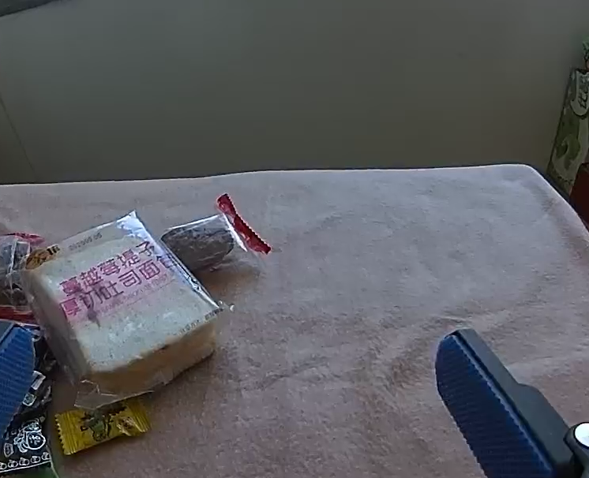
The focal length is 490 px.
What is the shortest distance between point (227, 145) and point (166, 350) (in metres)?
0.650

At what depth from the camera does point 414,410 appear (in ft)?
0.787

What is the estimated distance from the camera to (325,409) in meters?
0.242

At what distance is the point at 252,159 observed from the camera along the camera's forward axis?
0.870m

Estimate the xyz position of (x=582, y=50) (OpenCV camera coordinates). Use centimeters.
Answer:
(59.5, -35.4, 80.2)

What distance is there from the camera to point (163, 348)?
9.40 inches

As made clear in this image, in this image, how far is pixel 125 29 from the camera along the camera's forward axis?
0.709 metres

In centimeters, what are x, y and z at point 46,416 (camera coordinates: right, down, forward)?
(-12.8, 9.8, 22.3)

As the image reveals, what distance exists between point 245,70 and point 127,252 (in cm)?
57.2

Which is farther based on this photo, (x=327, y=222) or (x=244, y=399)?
(x=327, y=222)

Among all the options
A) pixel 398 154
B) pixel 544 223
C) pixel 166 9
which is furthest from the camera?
pixel 398 154

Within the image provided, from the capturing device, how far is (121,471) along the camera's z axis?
0.677 feet

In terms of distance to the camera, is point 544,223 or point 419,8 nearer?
point 544,223

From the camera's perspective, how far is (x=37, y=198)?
0.399 meters

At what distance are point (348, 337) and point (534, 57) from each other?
78.9cm

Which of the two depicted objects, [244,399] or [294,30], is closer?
[244,399]

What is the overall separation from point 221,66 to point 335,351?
0.618m

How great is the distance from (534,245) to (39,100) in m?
0.801

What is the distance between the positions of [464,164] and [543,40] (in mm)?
298

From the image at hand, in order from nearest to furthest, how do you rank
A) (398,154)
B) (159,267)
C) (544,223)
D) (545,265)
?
1. (159,267)
2. (545,265)
3. (544,223)
4. (398,154)

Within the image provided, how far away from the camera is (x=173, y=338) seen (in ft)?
0.795

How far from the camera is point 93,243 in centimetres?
28.2

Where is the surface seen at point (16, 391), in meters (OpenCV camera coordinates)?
(-0.060, 0.036, 0.092)
